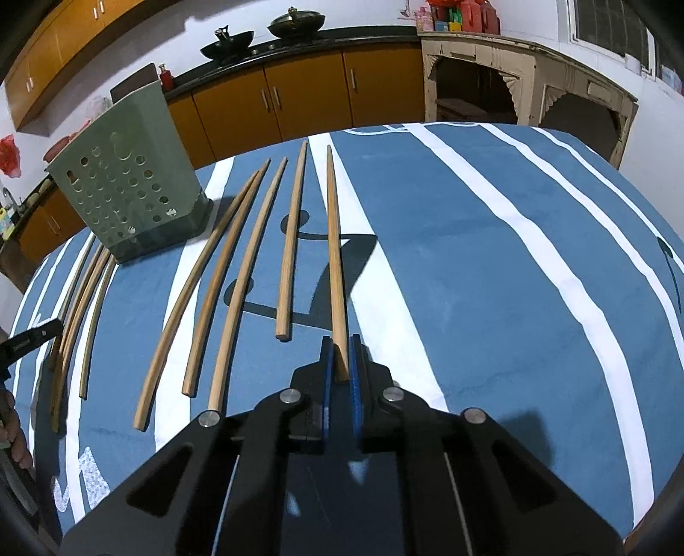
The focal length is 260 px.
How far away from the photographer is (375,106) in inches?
45.45

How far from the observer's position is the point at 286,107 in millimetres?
1087

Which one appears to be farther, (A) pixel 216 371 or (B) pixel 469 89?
(B) pixel 469 89

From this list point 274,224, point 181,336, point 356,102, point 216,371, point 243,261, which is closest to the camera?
point 216,371

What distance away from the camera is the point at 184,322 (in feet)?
0.506

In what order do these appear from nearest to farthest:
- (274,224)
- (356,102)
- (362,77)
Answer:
(274,224) < (362,77) < (356,102)

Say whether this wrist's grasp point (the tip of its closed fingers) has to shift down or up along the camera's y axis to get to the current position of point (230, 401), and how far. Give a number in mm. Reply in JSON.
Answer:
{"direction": "down", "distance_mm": 28}

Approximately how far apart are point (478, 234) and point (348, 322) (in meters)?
0.114

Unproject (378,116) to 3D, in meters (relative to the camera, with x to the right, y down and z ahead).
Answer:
(0.193, -0.853, 1.203)

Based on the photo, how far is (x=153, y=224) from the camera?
193 mm

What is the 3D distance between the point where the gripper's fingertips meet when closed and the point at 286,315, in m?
0.038

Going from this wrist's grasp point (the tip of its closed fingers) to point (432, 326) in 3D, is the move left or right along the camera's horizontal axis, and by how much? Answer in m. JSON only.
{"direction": "right", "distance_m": 0.047}

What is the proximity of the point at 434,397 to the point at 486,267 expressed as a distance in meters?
0.090

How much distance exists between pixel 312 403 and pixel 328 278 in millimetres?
96

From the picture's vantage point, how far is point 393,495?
0.271 feet

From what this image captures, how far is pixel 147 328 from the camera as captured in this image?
0.154m

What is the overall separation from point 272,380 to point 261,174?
22.0cm

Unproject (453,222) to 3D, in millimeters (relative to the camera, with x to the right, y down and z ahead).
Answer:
(83, -41, 181)

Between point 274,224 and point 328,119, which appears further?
point 328,119

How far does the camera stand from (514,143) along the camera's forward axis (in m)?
0.274

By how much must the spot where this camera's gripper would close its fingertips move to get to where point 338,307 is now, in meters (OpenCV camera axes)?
(-0.003, -0.020, 0.015)

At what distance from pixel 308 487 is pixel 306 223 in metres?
0.175

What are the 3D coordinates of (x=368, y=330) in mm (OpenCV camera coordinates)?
(14, 28, 136)

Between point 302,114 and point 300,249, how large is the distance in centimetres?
125.5

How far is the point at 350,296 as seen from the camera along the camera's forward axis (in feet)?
0.496

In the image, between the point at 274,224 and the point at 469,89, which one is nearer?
the point at 274,224

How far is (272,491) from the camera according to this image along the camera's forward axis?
0.039 metres
